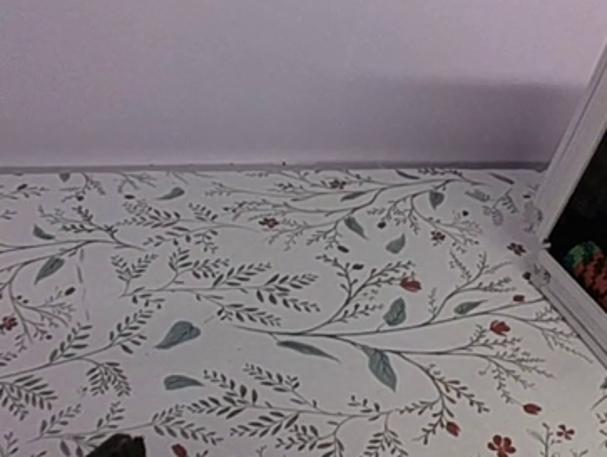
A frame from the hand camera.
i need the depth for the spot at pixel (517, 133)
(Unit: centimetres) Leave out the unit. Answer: 61.3
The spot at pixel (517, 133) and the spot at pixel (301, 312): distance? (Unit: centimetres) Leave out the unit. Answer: 37.2
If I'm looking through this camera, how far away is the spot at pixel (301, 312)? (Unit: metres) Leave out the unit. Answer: 0.388
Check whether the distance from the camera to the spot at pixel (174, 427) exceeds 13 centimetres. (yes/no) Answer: yes
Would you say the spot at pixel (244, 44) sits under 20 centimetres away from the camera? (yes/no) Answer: no
